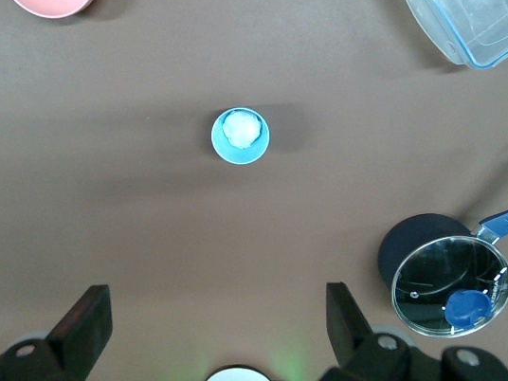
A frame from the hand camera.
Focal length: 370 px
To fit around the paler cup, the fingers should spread 85 mm.
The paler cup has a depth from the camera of 546 mm.
